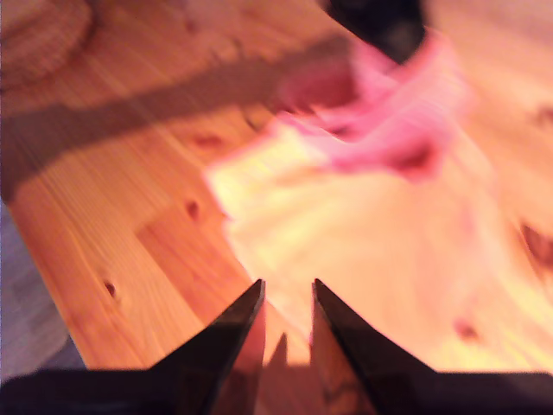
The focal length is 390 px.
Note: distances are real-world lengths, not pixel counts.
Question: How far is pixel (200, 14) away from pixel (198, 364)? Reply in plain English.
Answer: ~22.4 in

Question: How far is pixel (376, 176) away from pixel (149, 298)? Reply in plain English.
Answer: ~8.7 in

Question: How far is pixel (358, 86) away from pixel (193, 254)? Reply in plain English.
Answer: ~9.5 in

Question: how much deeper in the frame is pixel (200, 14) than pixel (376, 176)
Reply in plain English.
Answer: Pixel (200, 14) is farther by 7.9 in.

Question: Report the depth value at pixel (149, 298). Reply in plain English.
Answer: Roughly 12.9 in from the viewpoint.

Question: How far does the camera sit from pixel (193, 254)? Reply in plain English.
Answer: Depth: 13.5 in.

